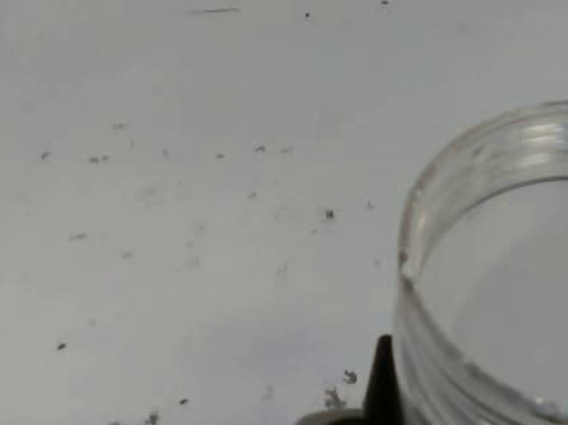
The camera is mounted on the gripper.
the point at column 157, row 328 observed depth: 16 in
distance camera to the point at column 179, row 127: 19 in
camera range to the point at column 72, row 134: 19 in
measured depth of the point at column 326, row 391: 14 in
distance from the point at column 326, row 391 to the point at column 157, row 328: 3 in
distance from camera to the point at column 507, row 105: 18 in
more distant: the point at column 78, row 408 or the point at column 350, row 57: the point at column 350, row 57
